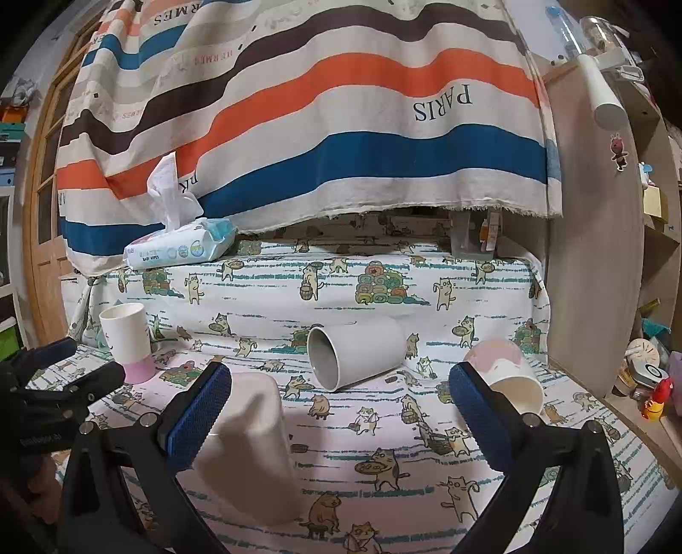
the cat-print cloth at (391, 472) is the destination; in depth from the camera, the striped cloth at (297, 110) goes closer
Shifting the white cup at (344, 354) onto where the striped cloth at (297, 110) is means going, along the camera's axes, 73 mm left, 352 mm up and 58 mm forward.
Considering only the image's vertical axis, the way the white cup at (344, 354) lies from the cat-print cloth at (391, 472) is up.
